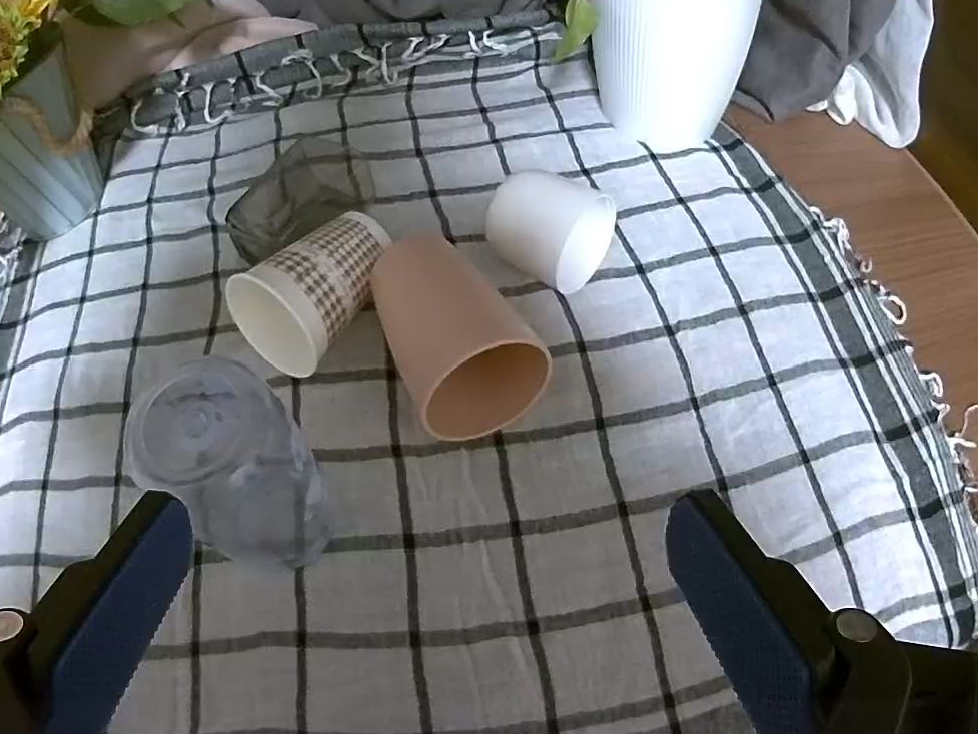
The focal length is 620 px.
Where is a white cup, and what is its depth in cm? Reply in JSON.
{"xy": [549, 231], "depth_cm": 36.1}
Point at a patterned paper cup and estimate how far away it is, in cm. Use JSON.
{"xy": [308, 290], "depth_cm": 34.3}
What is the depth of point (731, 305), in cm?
37.9
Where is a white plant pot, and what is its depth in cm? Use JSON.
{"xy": [673, 65], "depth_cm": 41.1}
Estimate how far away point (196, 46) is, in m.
0.565
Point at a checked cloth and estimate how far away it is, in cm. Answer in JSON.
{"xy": [519, 587], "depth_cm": 29.2}
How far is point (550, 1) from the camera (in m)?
0.562
